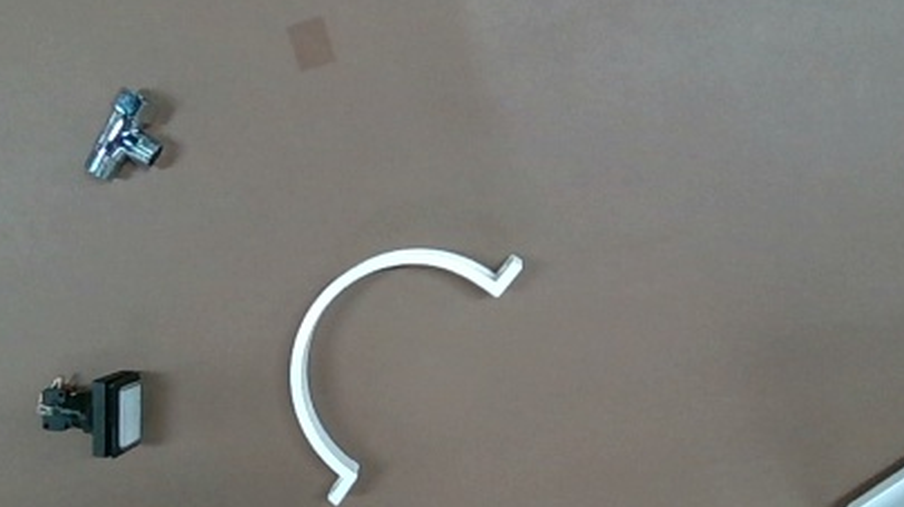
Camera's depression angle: 85 degrees
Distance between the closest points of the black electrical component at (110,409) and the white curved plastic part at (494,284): 0.100 m
